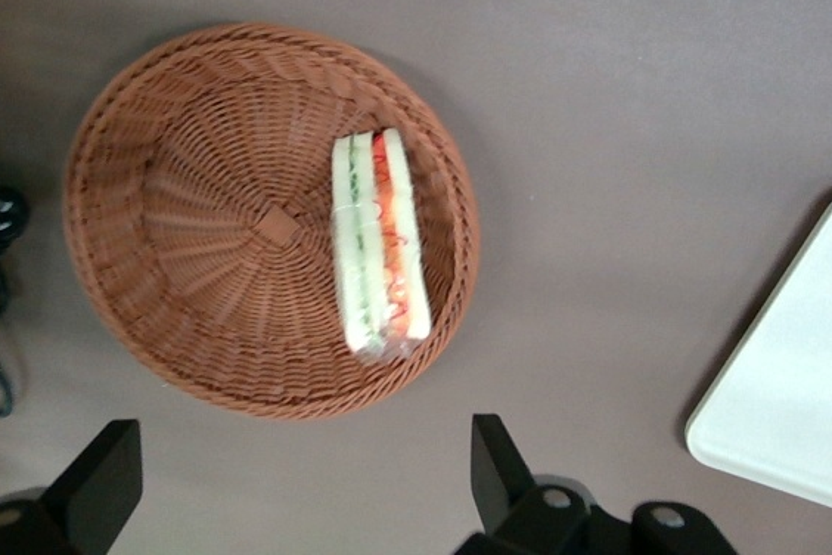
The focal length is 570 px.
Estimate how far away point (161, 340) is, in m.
0.44
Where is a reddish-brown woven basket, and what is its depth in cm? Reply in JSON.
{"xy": [198, 179], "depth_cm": 41.9}
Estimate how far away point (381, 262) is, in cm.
34.6
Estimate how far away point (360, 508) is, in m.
0.53
